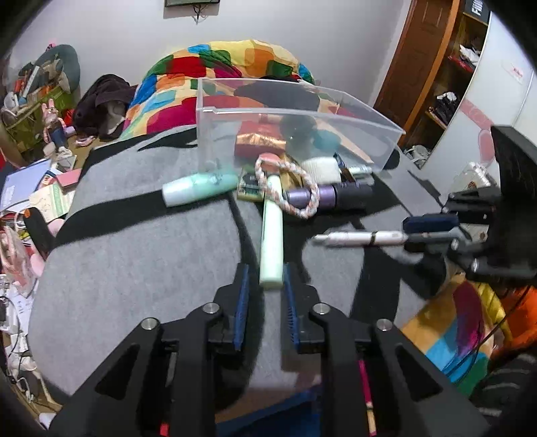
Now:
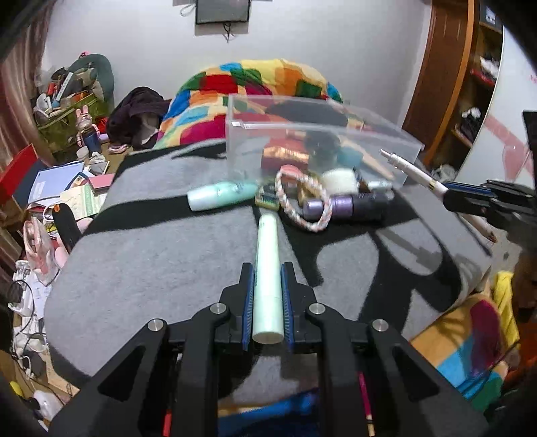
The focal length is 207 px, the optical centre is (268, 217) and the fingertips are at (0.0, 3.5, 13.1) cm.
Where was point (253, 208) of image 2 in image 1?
[230, 201]
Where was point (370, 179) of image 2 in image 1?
[350, 164]
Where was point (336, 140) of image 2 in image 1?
[313, 124]
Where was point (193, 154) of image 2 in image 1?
[162, 143]
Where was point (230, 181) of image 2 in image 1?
[206, 172]
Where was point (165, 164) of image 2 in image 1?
[133, 156]
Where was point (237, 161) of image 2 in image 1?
[209, 150]
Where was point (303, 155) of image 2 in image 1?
[279, 141]
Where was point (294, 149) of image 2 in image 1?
[269, 134]
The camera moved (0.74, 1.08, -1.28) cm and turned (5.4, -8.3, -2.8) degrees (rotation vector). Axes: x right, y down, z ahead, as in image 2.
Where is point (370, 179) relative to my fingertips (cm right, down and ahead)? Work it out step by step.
In image 1: (350, 164)
Lens distortion: too large to triangulate
Depth by eye ≈ 24.4 cm
Right of the camera ≈ 13.3 cm
Down from the camera ≈ -5.0 cm
From the fingertips = (right, down, depth) − fingertips = (13.3, -5.0, 24.4) − (0.0, 3.5, 13.1) = (13.3, -8.5, 11.3) cm
Would closing now pinch that exact spot? no
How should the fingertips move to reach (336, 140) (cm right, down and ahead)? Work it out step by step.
In image 1: (313, 124)
Lens distortion: too large to triangulate
Depth by eye ≈ 20.1 cm
Right of the camera ≈ 7.2 cm
Down from the camera ≈ -8.2 cm
From the fingertips = (right, down, depth) − fingertips = (7.2, -8.2, 20.1) − (0.0, 3.5, 13.1) = (7.2, -11.7, 7.0) cm
Would closing now pinch that exact spot? no
